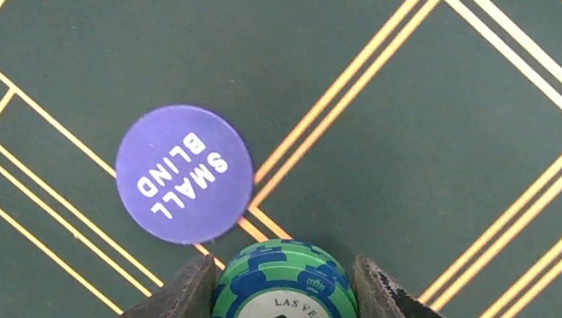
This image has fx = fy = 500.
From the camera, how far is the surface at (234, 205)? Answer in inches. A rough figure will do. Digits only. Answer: 7
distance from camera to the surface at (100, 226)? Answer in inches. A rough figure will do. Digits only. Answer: 7
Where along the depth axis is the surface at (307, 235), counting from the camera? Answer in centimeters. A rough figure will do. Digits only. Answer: 17
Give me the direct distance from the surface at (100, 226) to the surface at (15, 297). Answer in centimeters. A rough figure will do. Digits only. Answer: 5
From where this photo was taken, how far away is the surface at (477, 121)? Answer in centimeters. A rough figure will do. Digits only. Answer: 16
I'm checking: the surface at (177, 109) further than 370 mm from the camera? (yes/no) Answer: no
